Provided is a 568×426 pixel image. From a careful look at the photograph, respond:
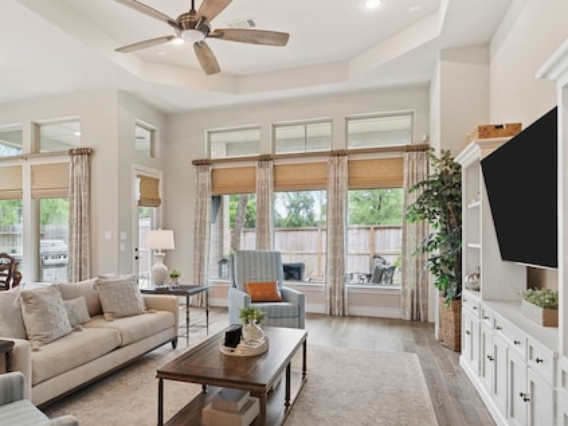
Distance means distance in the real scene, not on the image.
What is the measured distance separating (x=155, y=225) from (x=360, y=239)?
3606 mm

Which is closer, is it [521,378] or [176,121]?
[521,378]

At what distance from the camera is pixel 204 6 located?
2.99 m

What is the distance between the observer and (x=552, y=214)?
244 cm

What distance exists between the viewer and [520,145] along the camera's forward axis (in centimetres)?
277

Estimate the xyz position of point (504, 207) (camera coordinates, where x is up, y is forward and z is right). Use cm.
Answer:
(3, 320, 160)

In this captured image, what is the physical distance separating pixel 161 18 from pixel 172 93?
3.48 meters

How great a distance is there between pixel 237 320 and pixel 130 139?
345 cm

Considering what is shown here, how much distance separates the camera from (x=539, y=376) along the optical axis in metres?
2.28

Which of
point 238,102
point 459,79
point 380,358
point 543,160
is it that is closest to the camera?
point 543,160

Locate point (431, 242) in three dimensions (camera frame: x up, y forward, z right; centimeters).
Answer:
(-36, 502, 171)

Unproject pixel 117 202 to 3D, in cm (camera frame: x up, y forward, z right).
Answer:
(16, 590, -253)

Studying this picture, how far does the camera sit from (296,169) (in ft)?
22.6

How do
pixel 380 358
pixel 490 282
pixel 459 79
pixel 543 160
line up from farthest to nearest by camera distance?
pixel 459 79
pixel 380 358
pixel 490 282
pixel 543 160

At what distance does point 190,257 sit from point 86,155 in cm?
247

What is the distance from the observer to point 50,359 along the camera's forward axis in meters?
2.66

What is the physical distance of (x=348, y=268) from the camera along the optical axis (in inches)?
263

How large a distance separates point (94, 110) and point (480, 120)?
5.34m

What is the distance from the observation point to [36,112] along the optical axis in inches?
252

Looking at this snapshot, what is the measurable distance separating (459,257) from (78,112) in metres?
5.78

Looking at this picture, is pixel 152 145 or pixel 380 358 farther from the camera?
pixel 152 145

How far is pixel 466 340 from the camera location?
158 inches
